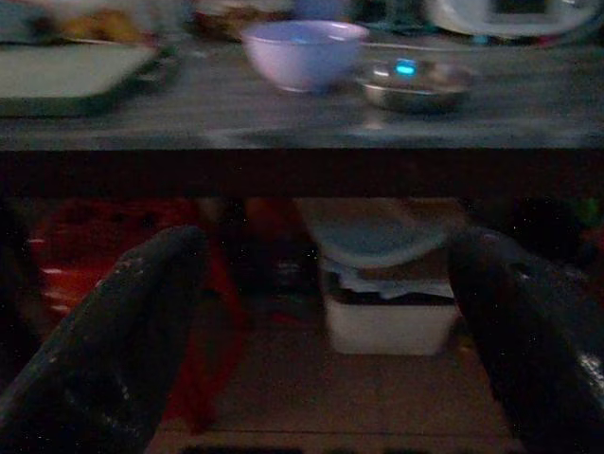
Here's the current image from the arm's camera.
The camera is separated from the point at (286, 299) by 108.6 cm.
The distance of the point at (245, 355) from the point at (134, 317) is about 95.3 cm.
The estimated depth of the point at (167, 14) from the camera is 69.6 cm.
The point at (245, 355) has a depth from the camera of 96.0 cm.
